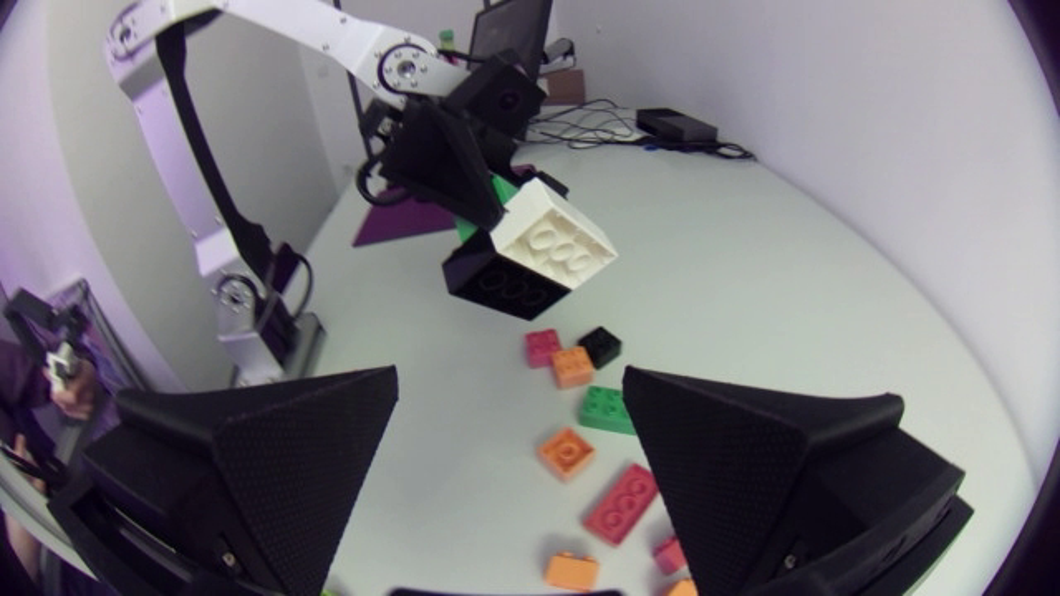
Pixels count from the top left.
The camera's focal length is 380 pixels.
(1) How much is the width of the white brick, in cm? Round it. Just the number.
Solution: 3
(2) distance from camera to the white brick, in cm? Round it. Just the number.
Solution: 18
